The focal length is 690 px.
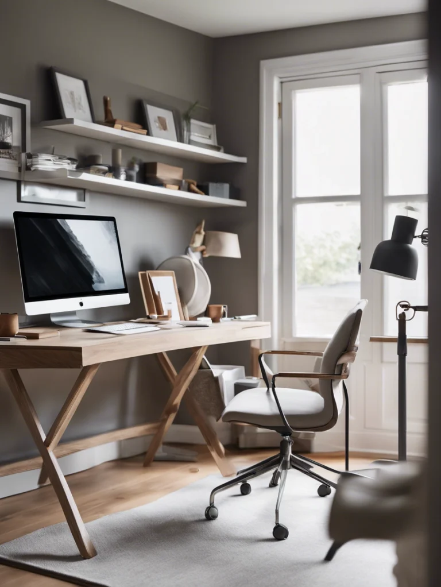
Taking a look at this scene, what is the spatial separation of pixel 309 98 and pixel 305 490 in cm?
244

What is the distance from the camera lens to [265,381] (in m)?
3.27

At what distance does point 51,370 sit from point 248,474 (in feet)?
3.83

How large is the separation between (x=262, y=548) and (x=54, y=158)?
1922 mm

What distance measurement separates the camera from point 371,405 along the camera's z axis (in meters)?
4.16

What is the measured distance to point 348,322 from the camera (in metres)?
2.84

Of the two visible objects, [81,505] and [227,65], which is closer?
[81,505]

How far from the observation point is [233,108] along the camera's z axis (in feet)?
14.8

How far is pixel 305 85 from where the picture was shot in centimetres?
433

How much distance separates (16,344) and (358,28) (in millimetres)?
2903

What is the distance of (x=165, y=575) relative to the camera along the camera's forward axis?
7.70 feet

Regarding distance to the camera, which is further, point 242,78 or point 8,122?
point 242,78

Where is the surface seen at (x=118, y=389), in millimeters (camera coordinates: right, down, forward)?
(-584, 551, 3928)

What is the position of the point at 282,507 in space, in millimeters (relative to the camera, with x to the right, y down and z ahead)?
(274, 951, 3047)

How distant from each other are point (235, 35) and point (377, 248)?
214cm

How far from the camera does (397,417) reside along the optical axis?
4102 mm

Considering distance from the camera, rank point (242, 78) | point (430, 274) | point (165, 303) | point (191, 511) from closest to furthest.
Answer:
point (430, 274), point (191, 511), point (165, 303), point (242, 78)

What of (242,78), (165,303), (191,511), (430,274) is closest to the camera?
(430,274)

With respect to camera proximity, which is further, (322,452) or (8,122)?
(322,452)

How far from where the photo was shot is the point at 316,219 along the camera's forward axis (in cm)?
435

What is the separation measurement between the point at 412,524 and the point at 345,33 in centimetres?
389

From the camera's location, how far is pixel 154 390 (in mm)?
4199

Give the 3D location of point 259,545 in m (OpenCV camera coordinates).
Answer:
(0.15, 0.96, 2.61)
